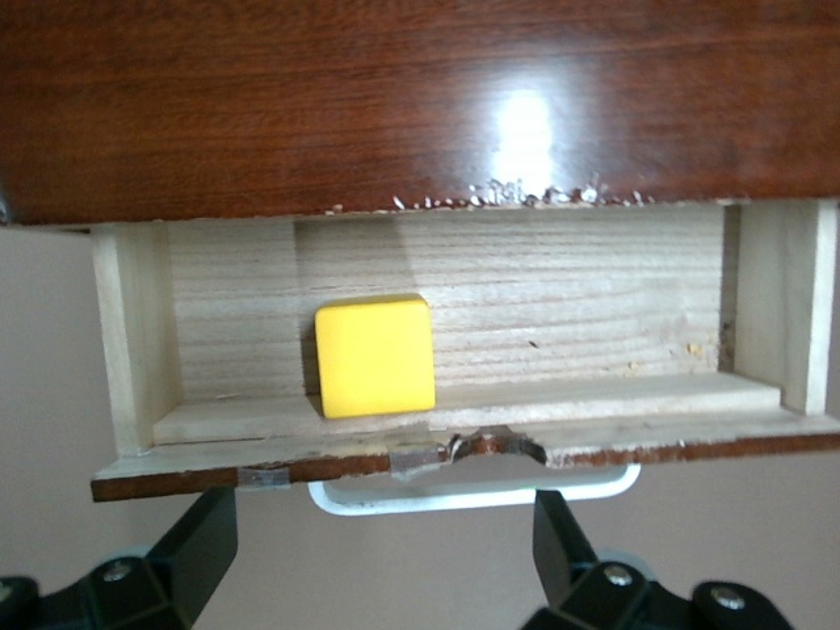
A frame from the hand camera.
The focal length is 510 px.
Would the test x < width / 2 evaluate to true for the drawer near (649, 334)? no
Within the frame, could more equal-width items be lined up side by side to the right of the white handle than to its left? no
In a left-right mirrored copy of the photo, which side of the white handle is the yellow block near (374, 340) on, right or left? right
If this photo were flipped horizontally, which side would the drawer near (649, 334) be on, right or left? left
Using top-left origin pixel coordinates, which of the yellow block near (374, 340) or the white handle has the minimum vertical coordinate? the yellow block
